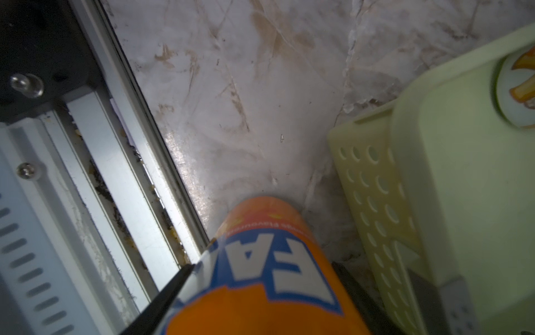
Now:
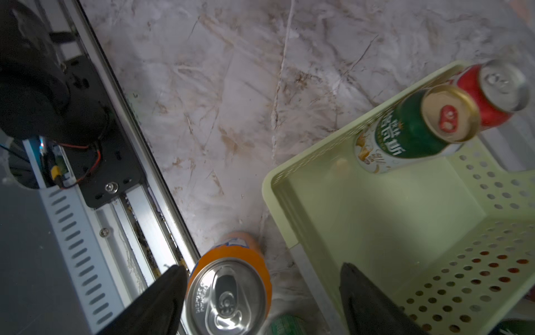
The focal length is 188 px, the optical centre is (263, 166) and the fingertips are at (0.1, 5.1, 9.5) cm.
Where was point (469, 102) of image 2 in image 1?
out of view
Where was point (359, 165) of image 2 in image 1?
[498, 110]
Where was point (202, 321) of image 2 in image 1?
out of view
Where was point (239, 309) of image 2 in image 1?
out of view
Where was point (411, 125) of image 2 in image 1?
out of view
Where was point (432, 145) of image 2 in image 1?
out of view
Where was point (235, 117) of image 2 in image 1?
out of view
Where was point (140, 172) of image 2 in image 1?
[90, 63]
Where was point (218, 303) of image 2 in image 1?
out of view
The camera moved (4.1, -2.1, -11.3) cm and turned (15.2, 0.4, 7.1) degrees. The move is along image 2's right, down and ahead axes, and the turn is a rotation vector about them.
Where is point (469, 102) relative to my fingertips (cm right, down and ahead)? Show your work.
Match in image 1: out of view, so can't triangulate
Estimated depth ~ 17.7 cm
Right of the camera ~ 19.5 cm
Down from the camera ~ -5.7 cm
From the fingertips = (right, down, depth) - fingertips = (19.5, -5.7, 17.7) - (0.1, 5.1, 9.5) = (19.4, -10.8, 8.2) cm
Between the fingers? no
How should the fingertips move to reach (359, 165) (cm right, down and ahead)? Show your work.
Match in image 1: (498, 110)
Lens distortion: small
With the camera's turn undone = (498, 110) rotated by (-15.2, -0.4, -7.1) degrees = (476, 135)
Shift in x = 476 - 359 = 117 px
Pixels from centre = 476 - 263 = 213 px
Depth = (focal length * move right - pixels from centre * move ahead) / shift = (188 * 4.1 - 213 * (-11.3)) / 117 = (770.8 - (-2406.9)) / 117 = 3177.7 / 117 = 27.2 cm
Right of the camera = (x - centre x) * depth / focal length = (359 - 263) * 27.2 / 188 = 13.9 cm
Down from the camera = (y - centre y) * depth / focal length = (165 - 166) * 27.2 / 188 = -0.1 cm
From the fingertips = (right, down, depth) - fingertips = (13.9, -0.1, 27.2) - (0.1, 5.1, 9.5) = (13.8, -5.2, 17.7) cm
Between the fingers? no
